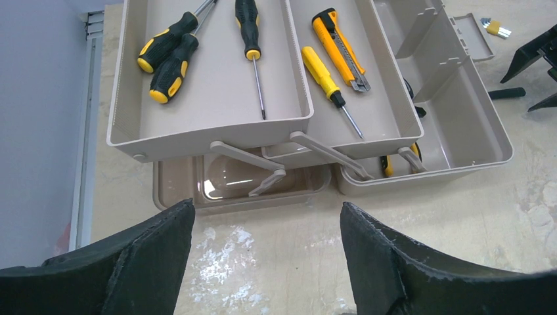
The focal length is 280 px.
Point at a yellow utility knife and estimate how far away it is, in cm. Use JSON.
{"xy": [335, 42], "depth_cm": 37.0}
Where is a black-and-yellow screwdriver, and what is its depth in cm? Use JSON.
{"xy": [169, 75], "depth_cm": 26.8}
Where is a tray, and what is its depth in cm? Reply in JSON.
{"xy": [234, 126], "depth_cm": 22.6}
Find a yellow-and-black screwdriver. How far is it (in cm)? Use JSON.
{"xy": [252, 22], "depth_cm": 29.6}
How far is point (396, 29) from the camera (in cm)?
55.3
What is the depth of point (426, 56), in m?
0.484
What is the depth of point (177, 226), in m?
0.119
